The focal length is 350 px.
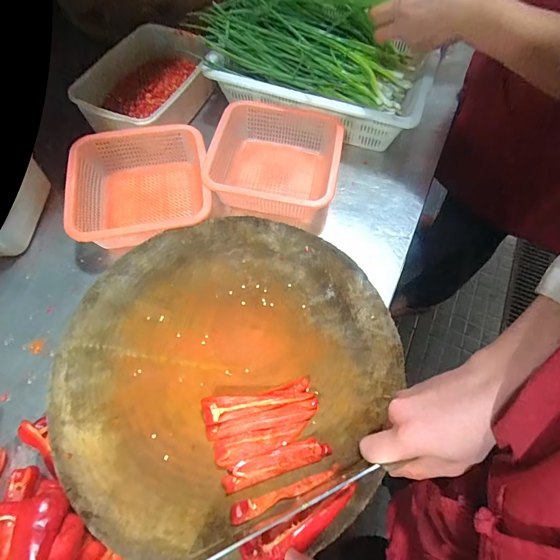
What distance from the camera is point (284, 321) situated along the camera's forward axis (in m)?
0.473

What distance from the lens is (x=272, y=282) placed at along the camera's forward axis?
49.5cm

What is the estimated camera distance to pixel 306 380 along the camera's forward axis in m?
0.432

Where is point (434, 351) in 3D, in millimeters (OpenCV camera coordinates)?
(595, 276, 1356)

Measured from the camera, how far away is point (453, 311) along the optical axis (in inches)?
55.66

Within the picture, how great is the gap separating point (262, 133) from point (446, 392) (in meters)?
0.568

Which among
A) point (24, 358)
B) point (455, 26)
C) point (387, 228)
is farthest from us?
point (387, 228)

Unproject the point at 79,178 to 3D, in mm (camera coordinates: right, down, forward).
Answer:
(-328, -166, 585)

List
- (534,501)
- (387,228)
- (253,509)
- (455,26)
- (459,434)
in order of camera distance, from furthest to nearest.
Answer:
(387,228) → (455,26) → (253,509) → (459,434) → (534,501)

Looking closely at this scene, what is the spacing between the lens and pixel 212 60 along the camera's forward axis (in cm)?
65.6

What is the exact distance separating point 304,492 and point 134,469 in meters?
0.186

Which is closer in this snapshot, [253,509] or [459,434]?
[459,434]

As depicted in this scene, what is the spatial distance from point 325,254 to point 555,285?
0.269m

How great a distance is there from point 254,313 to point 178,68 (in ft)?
2.000

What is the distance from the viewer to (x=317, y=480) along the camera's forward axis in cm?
38.5

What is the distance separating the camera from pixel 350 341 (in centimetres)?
45.6

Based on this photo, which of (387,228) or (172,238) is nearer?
(172,238)

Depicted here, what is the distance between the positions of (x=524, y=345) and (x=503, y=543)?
13.9 cm

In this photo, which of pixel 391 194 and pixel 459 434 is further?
pixel 391 194

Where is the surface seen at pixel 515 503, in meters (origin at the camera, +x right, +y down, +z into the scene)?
(0.153, 0.145, 0.230)

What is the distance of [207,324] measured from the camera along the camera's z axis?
473 mm

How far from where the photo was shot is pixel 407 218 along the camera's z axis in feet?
2.015

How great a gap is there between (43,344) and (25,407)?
3.28 inches
